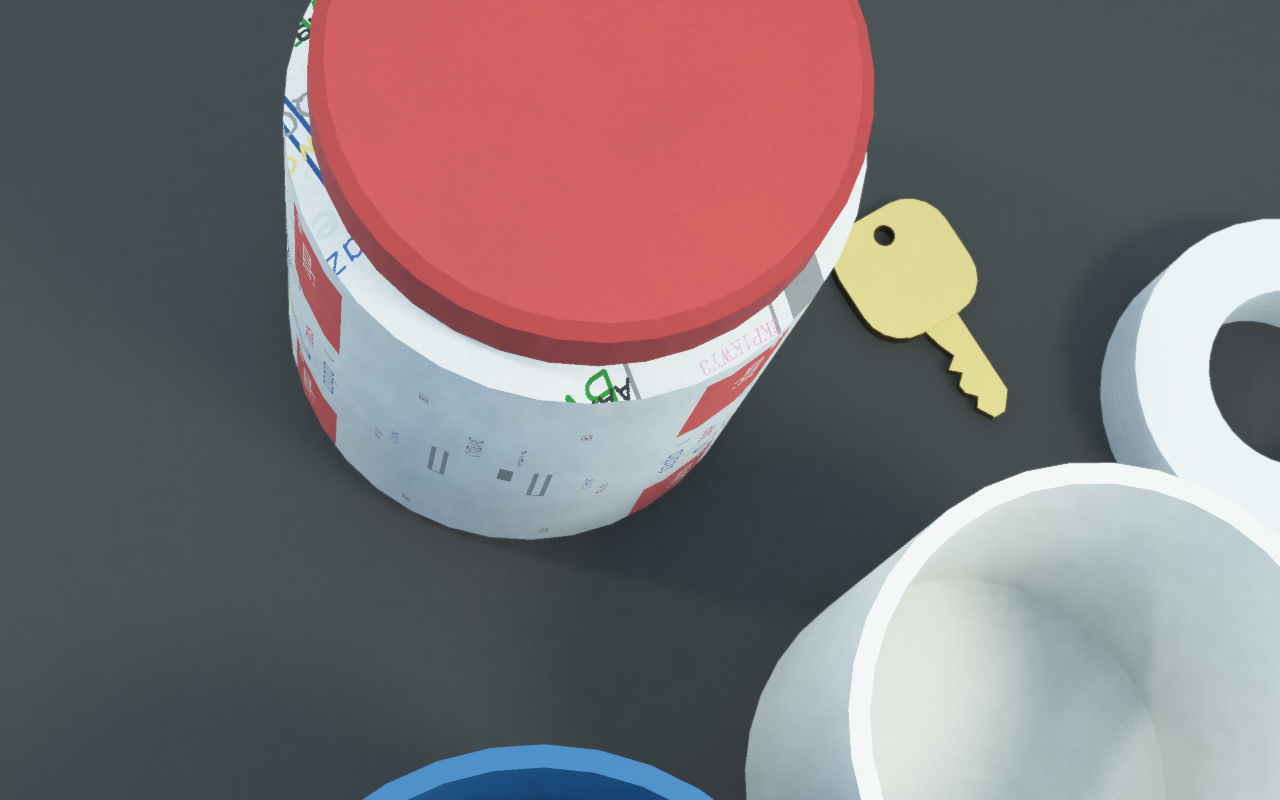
1. Is the jar at pixel column 559, row 236 or is the key at pixel column 918, row 291 the farther one from the camera?
The key
2. Give an estimate of the distance between the jar at pixel column 559, row 236 and the key at pixel column 918, row 291. Round it.
6 inches
3. Who is nearer to the camera, the surface at column 1075, row 61 or the surface at column 410, row 163?
The surface at column 410, row 163
4. What is the depth separation between the surface at column 745, row 243 and the surface at column 787, row 580, the farther of the two? Round it.
4 inches
5. Need the closer of the surface at column 1216, row 490 and the surface at column 610, row 240 to the camera.
The surface at column 610, row 240
6. Estimate depth: the surface at column 962, row 254. Round it.
17 inches
